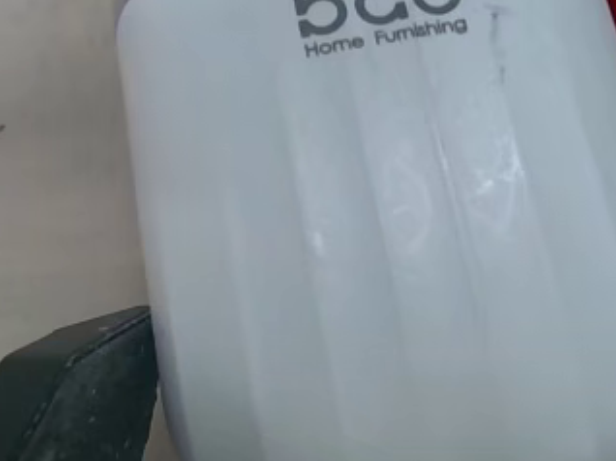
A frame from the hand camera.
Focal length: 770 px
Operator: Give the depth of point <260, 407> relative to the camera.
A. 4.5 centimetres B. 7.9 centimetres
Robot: B
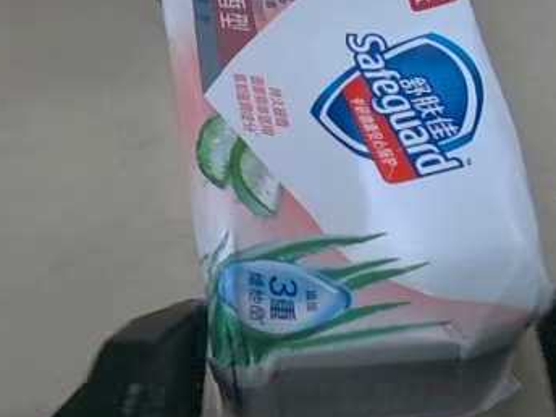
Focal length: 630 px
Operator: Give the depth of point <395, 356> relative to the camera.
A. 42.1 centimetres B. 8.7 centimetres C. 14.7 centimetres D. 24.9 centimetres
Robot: B
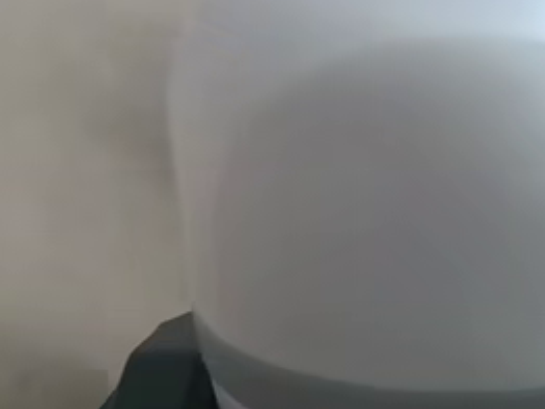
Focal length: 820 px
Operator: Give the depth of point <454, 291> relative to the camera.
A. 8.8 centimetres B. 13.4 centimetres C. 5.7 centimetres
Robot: C
